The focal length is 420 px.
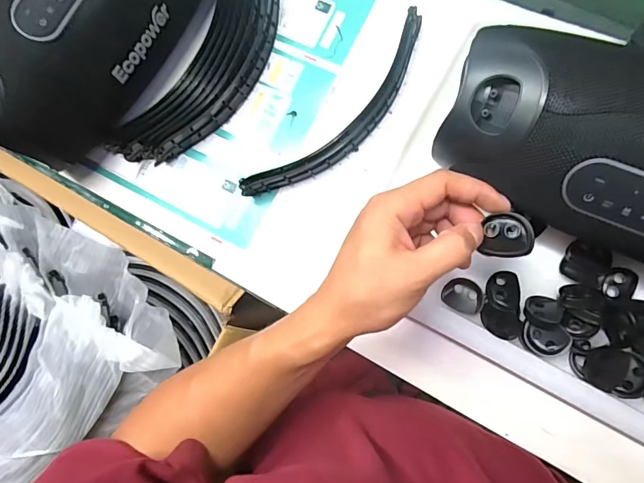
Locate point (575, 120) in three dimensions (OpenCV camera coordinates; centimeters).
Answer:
(15.6, -7.5, 24.5)

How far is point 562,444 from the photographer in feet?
1.137

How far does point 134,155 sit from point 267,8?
20.4cm

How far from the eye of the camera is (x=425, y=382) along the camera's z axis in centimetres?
38.1

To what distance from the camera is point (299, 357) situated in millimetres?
276

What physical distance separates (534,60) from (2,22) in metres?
0.410

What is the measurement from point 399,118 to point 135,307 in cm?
39.1

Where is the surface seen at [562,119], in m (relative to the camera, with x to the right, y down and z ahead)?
(0.150, -0.076, 0.248)

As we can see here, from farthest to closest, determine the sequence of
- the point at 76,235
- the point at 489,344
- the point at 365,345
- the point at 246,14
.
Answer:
1. the point at 76,235
2. the point at 246,14
3. the point at 365,345
4. the point at 489,344

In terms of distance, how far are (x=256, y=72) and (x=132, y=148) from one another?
14.9cm

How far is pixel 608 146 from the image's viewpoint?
0.240 meters

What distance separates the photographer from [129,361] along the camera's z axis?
550 millimetres

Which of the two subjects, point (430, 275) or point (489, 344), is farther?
point (489, 344)

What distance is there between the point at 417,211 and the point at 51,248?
500 millimetres

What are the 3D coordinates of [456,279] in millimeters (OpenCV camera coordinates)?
(122, 35, 365)

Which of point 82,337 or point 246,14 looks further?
point 82,337

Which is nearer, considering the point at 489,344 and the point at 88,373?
the point at 489,344

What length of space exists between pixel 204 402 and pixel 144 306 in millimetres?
278

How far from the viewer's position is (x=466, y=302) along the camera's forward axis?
1.168 ft

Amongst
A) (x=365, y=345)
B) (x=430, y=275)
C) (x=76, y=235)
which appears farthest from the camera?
(x=76, y=235)

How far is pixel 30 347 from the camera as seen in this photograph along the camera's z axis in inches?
22.91

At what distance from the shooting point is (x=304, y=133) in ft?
1.448

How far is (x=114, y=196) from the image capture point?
480mm
